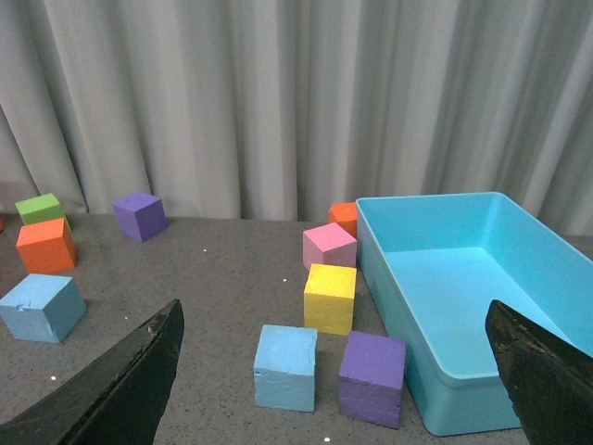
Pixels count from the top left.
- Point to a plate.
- not in this picture
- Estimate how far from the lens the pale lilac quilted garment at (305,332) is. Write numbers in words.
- pale lilac quilted garment not found
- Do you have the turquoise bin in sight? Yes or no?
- yes
